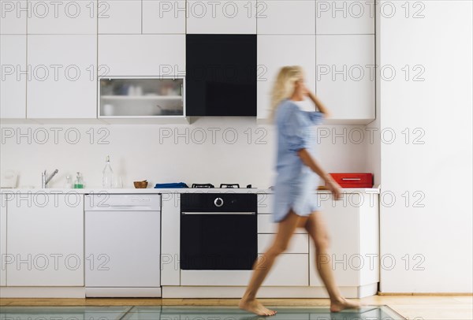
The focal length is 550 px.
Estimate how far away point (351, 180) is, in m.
4.27
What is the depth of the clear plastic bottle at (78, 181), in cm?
452.3
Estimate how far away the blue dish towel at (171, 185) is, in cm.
425.0
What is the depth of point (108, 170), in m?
4.59
